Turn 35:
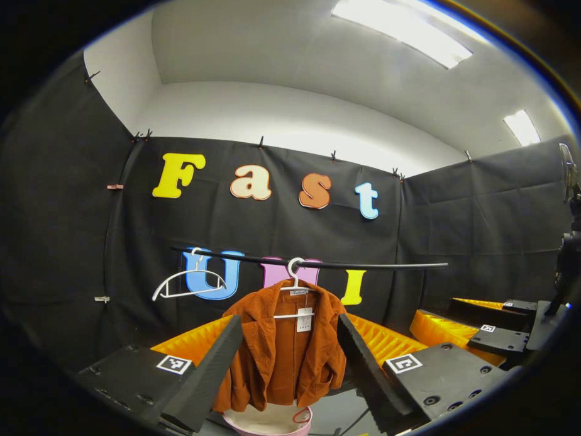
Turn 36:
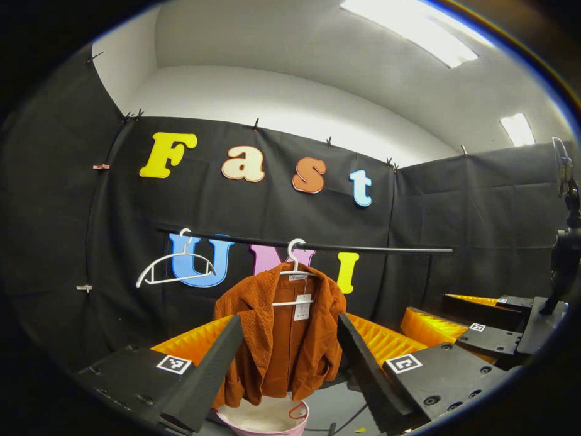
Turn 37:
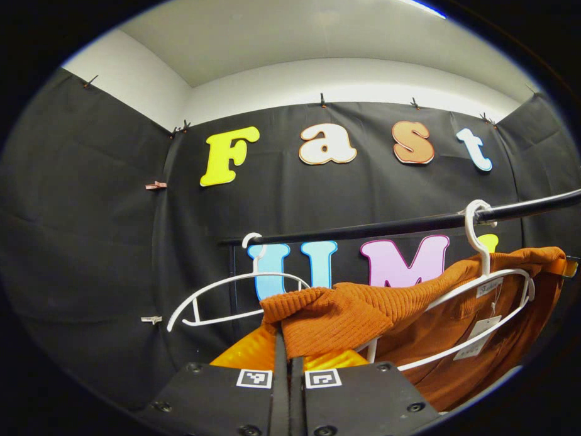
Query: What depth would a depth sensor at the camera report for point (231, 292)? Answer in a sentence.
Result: The picture puts point (231, 292) at a depth of 46 cm.
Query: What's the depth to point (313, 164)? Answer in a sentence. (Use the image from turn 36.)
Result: Point (313, 164) appears at a camera distance of 118 cm.
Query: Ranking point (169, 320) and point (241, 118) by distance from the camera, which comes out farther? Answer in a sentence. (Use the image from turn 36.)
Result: Of point (169, 320) and point (241, 118), the more remote from the camera is point (241, 118).
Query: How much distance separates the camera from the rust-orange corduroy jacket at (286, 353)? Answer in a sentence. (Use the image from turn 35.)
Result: The depth of the rust-orange corduroy jacket at (286, 353) is 50 cm.
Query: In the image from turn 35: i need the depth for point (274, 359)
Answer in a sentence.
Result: Point (274, 359) is at a depth of 44 cm.
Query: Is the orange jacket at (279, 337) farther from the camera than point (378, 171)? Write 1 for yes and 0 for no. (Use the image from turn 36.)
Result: 0
